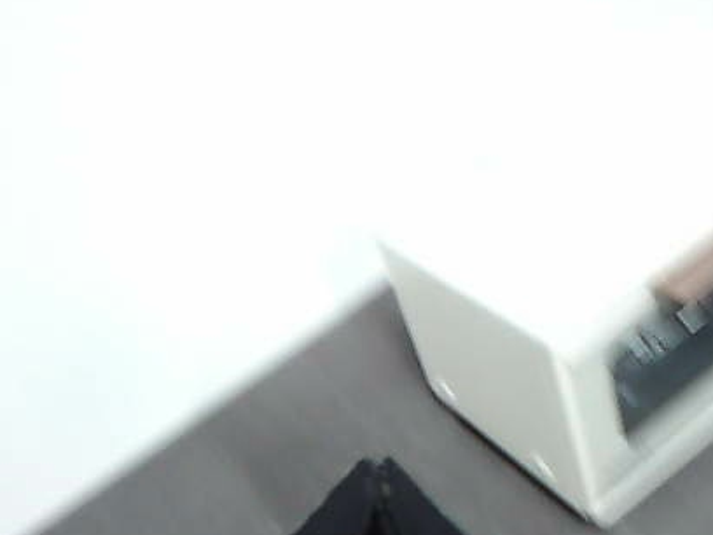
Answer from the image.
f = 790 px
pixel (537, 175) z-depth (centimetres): 61.0
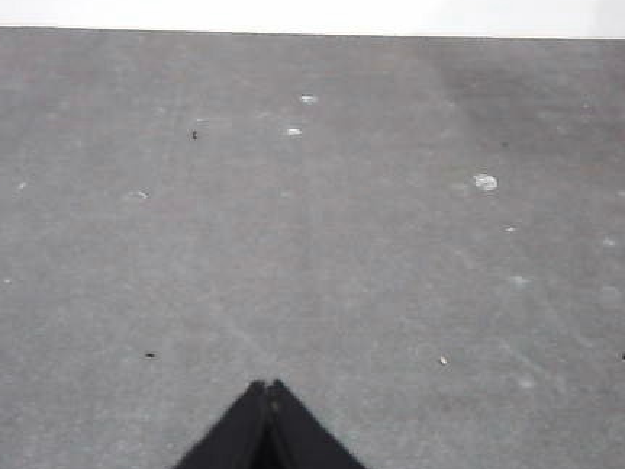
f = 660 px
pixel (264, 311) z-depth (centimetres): 32.4
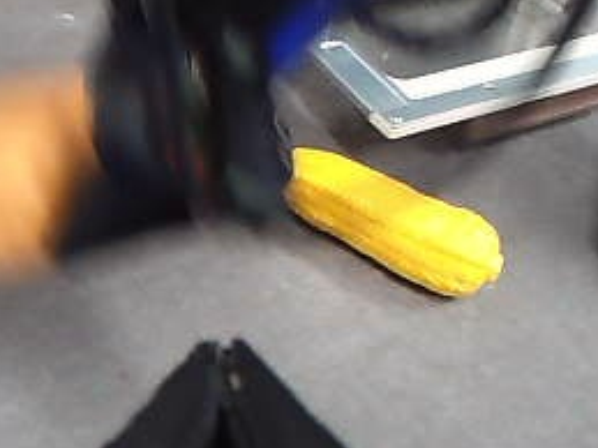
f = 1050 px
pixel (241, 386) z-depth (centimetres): 11.5
